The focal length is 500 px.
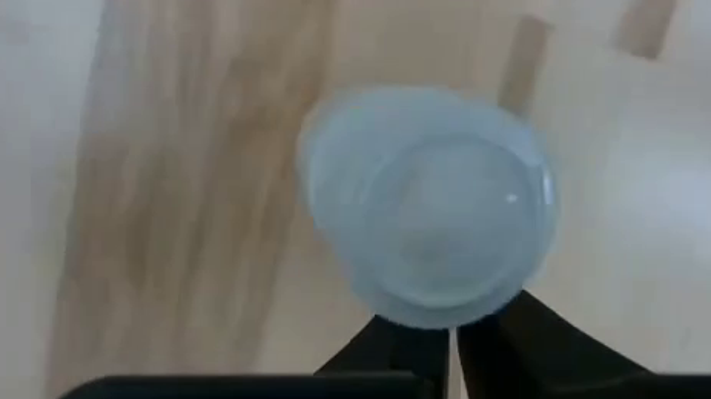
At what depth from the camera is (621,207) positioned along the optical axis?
0.14 m

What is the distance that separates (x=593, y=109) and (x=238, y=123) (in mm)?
92

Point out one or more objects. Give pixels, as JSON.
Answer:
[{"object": "pale white-capped medicine bottle", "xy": [430, 209]}]

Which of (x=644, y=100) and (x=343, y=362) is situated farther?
(x=644, y=100)

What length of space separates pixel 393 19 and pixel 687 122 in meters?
0.09

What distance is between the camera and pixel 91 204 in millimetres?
114

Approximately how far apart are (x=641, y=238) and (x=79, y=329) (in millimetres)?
152

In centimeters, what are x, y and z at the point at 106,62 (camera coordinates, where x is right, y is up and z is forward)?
(-5.1, 2.9, 10.8)

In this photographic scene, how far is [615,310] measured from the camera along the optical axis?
0.484 feet

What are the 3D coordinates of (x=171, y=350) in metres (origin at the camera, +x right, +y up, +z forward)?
(-0.044, -0.037, 0.126)

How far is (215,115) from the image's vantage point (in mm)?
114

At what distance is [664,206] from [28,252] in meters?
0.17

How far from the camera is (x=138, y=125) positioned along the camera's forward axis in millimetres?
112

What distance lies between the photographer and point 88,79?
0.354ft

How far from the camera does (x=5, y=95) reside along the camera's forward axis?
106mm

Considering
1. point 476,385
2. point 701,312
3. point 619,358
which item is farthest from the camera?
point 701,312

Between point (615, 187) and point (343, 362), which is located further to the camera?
point (615, 187)

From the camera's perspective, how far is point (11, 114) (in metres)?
0.11
